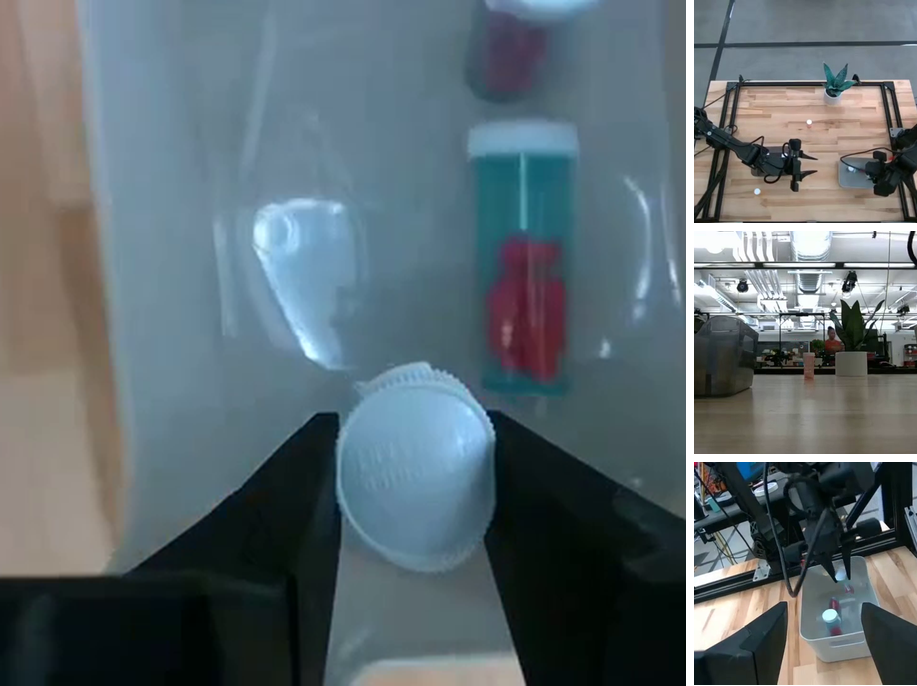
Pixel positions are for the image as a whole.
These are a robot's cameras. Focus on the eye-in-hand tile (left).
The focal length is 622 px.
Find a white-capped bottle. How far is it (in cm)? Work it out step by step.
Position in the image: (414, 468)
Opposite edges: (414, 362), (414, 570)
Size in the image = 570 - 362 = 208 px
Physical size ≈ 3.1 cm
Distance from the camera = focal length × physical size / size in the image = 622 × 3.1 / 208 = 9.3 cm
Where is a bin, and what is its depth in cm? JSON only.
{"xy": [182, 306], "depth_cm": 14.0}
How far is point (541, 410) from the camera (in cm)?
15.9
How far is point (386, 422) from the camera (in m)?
0.090
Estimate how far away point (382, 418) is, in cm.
9.0
